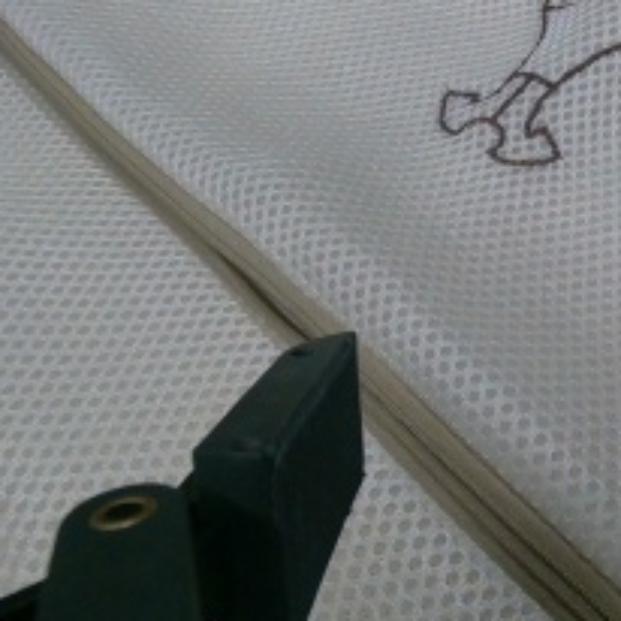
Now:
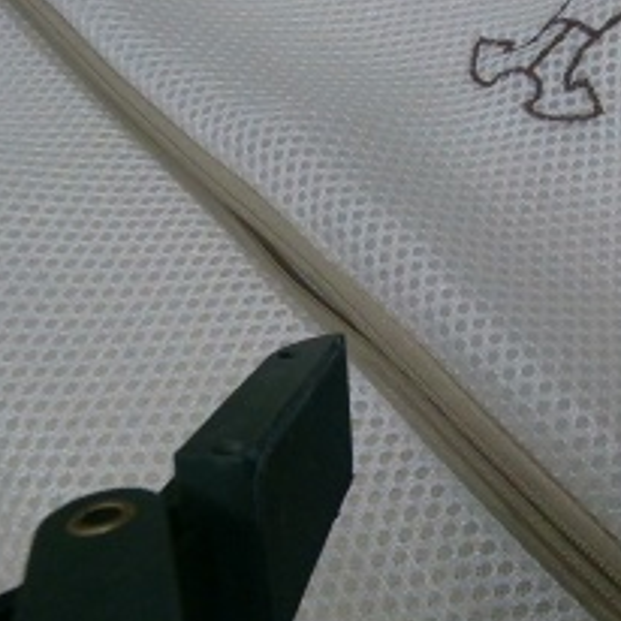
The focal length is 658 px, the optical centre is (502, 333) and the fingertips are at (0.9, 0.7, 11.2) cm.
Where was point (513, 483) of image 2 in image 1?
[479, 497]
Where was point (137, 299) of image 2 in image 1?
[128, 335]
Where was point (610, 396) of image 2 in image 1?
[567, 415]
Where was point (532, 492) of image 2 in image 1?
[495, 505]
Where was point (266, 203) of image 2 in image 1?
[250, 244]
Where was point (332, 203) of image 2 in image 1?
[311, 243]
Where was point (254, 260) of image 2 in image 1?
[239, 298]
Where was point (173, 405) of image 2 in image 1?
[162, 432]
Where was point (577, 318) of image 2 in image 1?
[537, 345]
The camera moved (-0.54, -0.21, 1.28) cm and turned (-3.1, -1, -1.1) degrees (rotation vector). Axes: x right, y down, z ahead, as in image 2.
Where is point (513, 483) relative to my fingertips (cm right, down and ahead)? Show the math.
Same point in image 1: (479, 497)
Lens distortion: small
Corrected for the turn = (479, 497) rotated by (3.1, 1, 1.1) degrees = (488, 459)
Disparity in x = 488 - 513 = -25 px
Pixels from centre = 488 - 502 = -14 px
Depth = (focal length * move right - pixels from centre * move ahead) / disparity = (658 * (-0.54) - (-14) * 1.28) / (-25) = (-355.32 - (-17.92)) / (-25) = -337.4 / (-25) = 13.5 cm
Right of the camera = (x - centre x) * depth / focal length = (513 - 502) * 13.5 / 658 = 0.2 cm
Down from the camera = (y - centre y) * depth / focal length = (483 - 333) * 13.5 / 658 = 3.1 cm
From the fingertips = (right, down, depth) - fingertips = (0.2, 3.1, 13.5) - (0.9, 0.7, 11.2) = (-0.7, 2.4, 2.3) cm
Is that point where the fingertips would close? no
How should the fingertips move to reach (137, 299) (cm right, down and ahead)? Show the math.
Same point in image 1: (128, 335)
Lens distortion: small
Corrected for the turn = (128, 335) rotated by (3.1, 1, 1.1) degrees = (143, 293)
Disparity in x = 143 - 137 = 6 px, too small to triangulate
Depth ~ 16.1 cm
Right of the camera = (x - centre x) * depth / focal length = (137 - 502) * 16.1 / 658 = -8.9 cm
Down from the camera = (y - centre y) * depth / focal length = (299 - 333) * 16.1 / 658 = -0.8 cm
From the fingertips = (right, down, depth) - fingertips = (-8.9, -0.8, 16.1) - (0.9, 0.7, 11.2) = (-9.8, -1.5, 4.9) cm
Is that point where the fingertips would close? no
